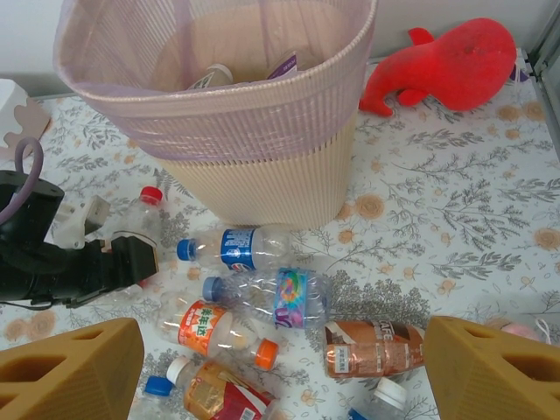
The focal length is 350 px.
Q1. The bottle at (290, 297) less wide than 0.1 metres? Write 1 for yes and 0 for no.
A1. 1

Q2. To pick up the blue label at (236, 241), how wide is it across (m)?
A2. 0.040 metres

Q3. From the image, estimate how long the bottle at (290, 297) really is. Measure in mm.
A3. 159 millimetres

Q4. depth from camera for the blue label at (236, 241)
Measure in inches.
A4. 17.4 inches

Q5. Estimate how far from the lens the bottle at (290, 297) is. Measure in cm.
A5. 40.1 centimetres

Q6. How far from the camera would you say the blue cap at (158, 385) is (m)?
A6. 0.404 metres

